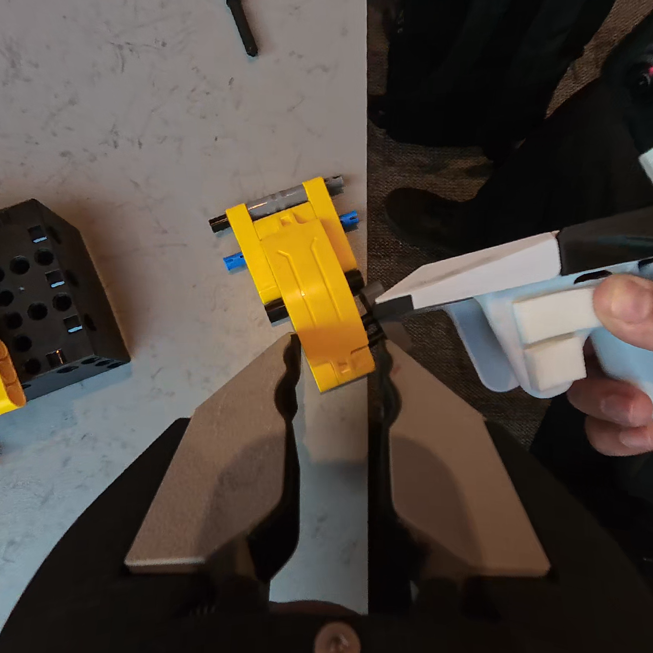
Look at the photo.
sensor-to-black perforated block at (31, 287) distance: 13.3 centimetres
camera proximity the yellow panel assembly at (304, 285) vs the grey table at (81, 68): the yellow panel assembly
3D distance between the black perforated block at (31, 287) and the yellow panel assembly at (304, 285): 8.9 centimetres
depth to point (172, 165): 16.9 centimetres
